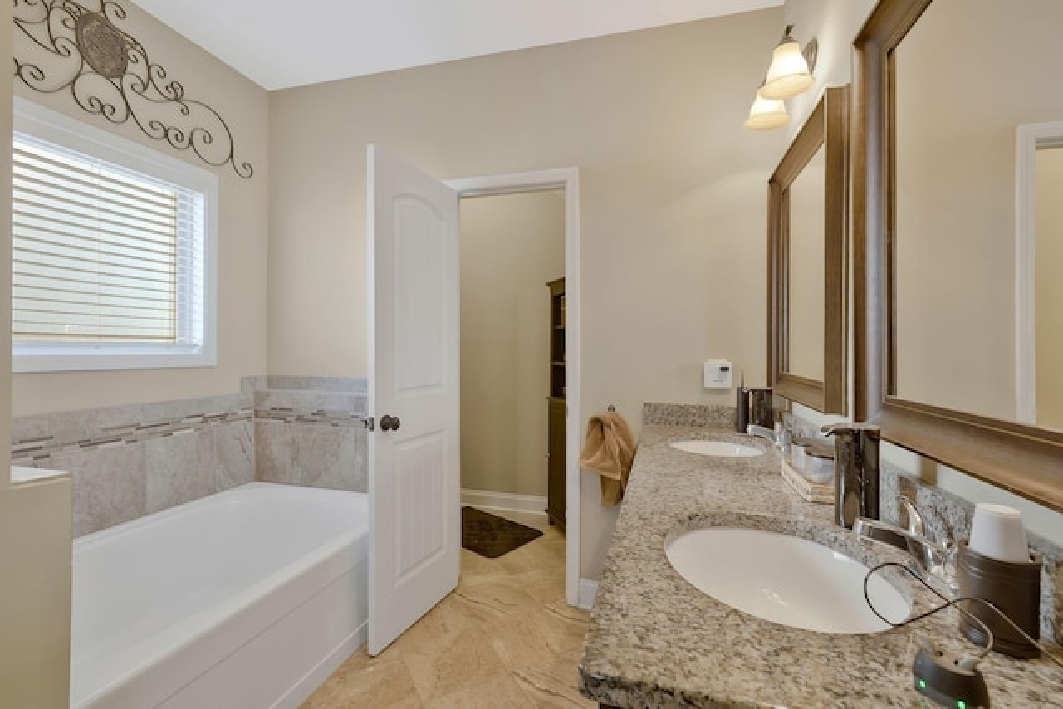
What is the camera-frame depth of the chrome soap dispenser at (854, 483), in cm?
84.2
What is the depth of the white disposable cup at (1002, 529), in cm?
50.7
